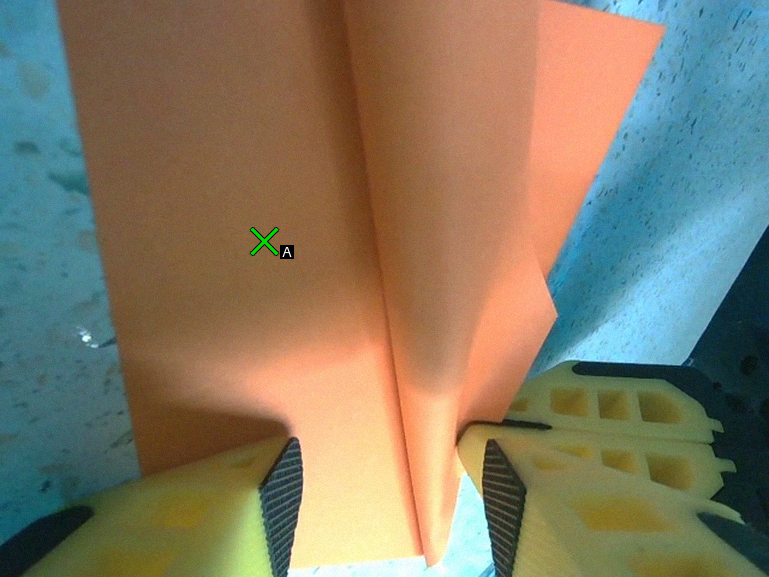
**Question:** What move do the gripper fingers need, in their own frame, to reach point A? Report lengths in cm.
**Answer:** left by 1.8, then up by 4.9, then back by 0.6

